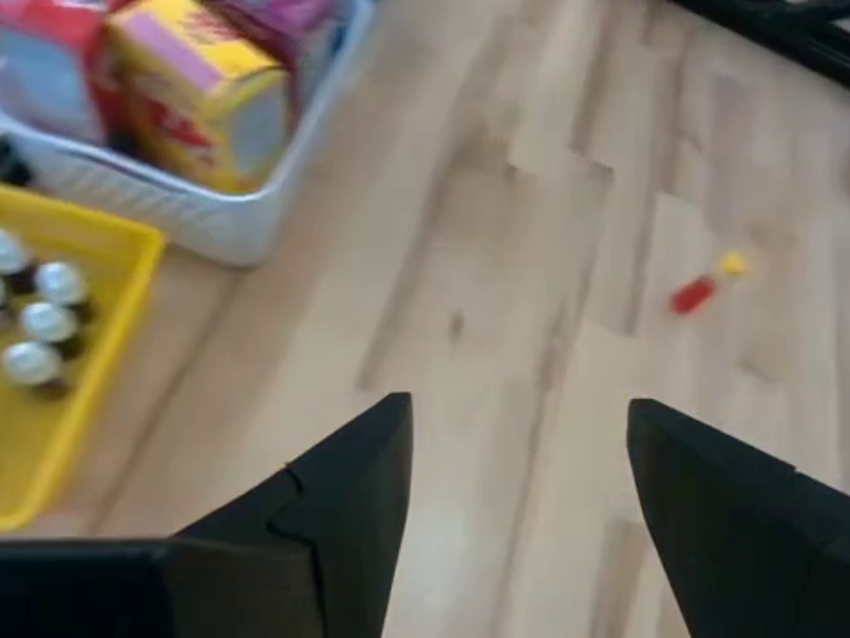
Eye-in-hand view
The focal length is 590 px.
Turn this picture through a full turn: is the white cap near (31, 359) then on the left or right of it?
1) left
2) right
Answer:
1)
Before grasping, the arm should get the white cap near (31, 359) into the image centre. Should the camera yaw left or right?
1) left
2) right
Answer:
1)
